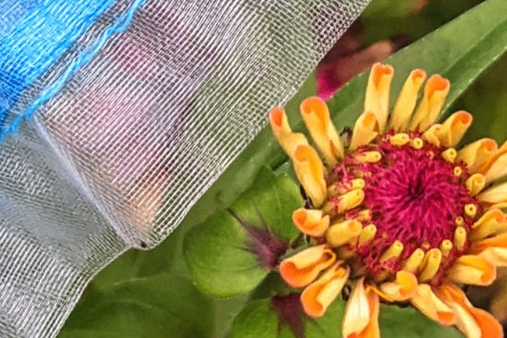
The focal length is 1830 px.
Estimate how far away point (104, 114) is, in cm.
21.5
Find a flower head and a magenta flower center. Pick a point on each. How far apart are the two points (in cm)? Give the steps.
Flower head: at (410, 210), depth: about 21.6 cm
Magenta flower center: at (410, 199), depth: about 21.7 cm
Offset across the image: about 0.1 cm
Depth offset = 21.7 - 21.6 = 0.1 cm
Straight-line distance = sqrt(offset across the image^2 + depth offset^2) = sqrt(0.1^2 + 0.1^2) = 0.1 cm
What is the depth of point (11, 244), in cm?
22.9
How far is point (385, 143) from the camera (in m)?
0.222
